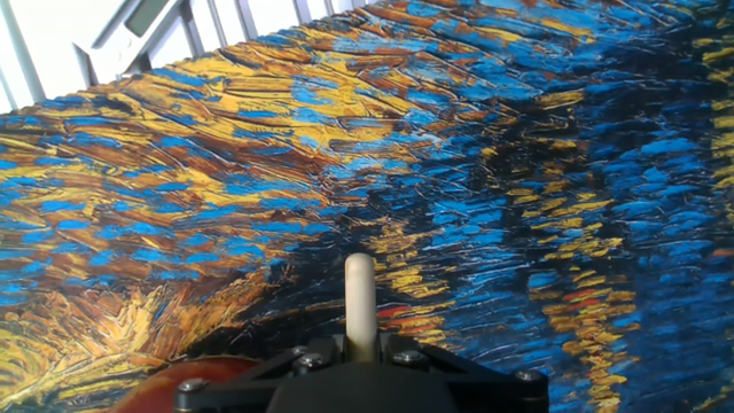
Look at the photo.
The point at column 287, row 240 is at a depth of thirty-nine centimetres.
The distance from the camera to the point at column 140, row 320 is forty centimetres.
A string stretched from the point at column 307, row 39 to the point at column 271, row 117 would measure six centimetres.
